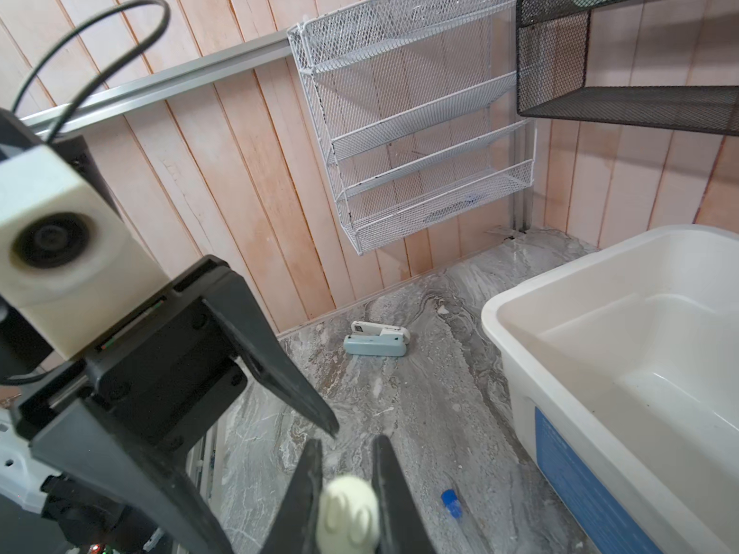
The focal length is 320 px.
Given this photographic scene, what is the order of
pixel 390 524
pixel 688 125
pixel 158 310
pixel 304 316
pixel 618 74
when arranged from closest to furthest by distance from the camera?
pixel 390 524 → pixel 158 310 → pixel 688 125 → pixel 618 74 → pixel 304 316

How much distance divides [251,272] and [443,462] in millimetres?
454

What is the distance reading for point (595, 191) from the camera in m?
0.57

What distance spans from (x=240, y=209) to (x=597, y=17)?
0.61 metres

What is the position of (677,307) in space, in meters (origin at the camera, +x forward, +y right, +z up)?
(0.356, 0.315, -0.029)

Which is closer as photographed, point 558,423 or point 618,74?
point 558,423

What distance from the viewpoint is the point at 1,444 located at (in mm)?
268

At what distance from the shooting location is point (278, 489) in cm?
39.2

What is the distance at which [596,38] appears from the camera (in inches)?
19.25

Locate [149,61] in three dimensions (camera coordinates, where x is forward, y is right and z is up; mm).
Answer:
(422, -312, 285)

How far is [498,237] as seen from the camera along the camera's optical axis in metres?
0.75

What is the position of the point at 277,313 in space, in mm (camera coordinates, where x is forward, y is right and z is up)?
(679, -205, -73)

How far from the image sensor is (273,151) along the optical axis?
534 mm

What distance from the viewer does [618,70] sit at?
18.83 inches

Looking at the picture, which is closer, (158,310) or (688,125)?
(158,310)

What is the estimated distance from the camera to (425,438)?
404 millimetres

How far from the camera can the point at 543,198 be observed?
682mm

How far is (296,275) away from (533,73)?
0.50 metres

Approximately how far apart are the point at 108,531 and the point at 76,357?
308 millimetres

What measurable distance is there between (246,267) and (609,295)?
0.56 m

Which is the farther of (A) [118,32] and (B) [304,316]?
(B) [304,316]

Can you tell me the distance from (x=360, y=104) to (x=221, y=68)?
0.22 m

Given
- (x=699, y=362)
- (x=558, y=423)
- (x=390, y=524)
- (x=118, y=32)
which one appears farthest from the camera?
(x=118, y=32)
